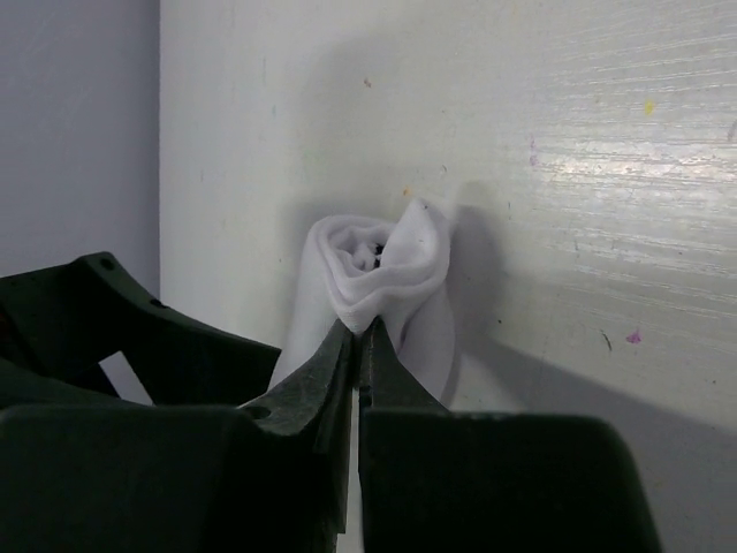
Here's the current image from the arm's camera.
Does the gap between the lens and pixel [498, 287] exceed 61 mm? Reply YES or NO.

YES

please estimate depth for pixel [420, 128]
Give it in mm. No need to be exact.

167 mm

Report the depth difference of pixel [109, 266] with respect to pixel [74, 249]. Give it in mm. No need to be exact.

-371 mm

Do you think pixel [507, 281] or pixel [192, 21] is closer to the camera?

pixel [507, 281]

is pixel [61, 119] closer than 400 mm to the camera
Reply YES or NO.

NO

